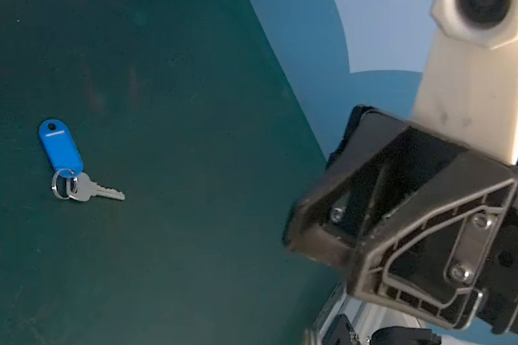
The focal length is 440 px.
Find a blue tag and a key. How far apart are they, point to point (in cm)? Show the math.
Blue tag: at (54, 133), depth ≈ 35.6 cm
Key: at (81, 189), depth ≈ 36.1 cm
Difference across the image ≈ 4.6 cm
Depth difference = 36.1 - 35.6 = 0.5 cm
Straight-line distance = √(difference across the image² + depth difference²) = √(4.6² + 0.5²) = 4.6 cm
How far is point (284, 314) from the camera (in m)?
0.515
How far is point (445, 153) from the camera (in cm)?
18.9
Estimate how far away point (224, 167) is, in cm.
51.1
